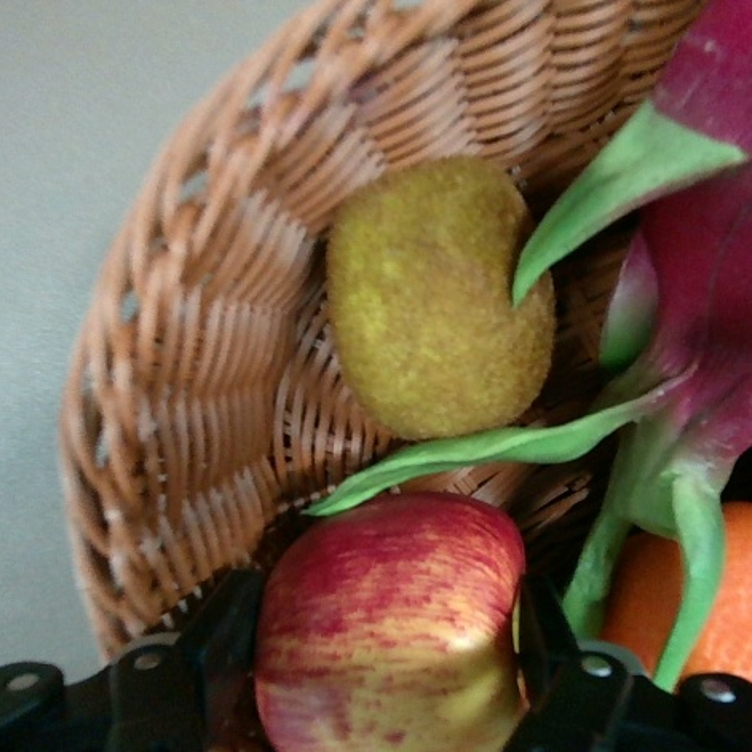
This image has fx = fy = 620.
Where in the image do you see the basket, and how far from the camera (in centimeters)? 182,368, 13.5 centimetres
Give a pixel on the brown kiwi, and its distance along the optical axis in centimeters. 433,294, 13.5 centimetres
